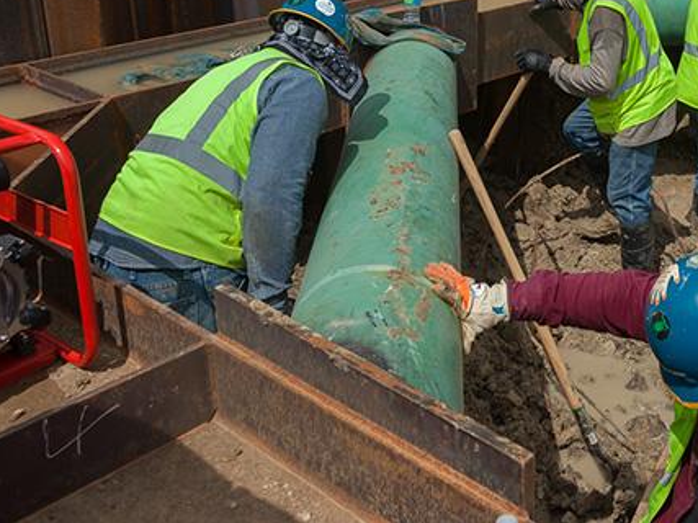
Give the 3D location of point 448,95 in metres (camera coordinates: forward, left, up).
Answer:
(5.36, -0.51, 0.85)

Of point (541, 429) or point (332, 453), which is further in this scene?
point (541, 429)

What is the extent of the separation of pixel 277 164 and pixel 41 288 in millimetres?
959

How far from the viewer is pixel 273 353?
311 centimetres

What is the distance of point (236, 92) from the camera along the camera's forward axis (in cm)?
396

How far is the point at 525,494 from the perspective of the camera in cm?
243

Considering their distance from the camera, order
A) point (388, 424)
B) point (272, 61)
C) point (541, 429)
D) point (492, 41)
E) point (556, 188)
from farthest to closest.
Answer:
point (556, 188)
point (492, 41)
point (541, 429)
point (272, 61)
point (388, 424)

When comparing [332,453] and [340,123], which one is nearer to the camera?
[332,453]

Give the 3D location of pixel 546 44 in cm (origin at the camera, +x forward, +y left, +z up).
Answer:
(693, -132, 145)

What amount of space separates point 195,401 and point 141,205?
1.04 metres

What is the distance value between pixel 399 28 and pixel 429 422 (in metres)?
3.61

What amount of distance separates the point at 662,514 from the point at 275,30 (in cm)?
240

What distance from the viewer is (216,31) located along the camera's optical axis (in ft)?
20.9

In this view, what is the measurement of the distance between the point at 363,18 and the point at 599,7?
4.81 feet

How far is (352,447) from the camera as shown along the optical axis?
2.87 metres

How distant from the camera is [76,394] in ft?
11.6

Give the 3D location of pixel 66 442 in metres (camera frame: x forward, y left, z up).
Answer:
(3.02, 0.77, -0.50)

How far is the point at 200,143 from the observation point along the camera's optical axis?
3.99 metres

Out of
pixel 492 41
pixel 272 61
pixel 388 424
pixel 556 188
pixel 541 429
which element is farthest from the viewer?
pixel 556 188

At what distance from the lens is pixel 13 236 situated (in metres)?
3.63

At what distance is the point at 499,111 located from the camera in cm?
770

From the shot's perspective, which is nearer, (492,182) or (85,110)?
(85,110)

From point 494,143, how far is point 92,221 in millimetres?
4049
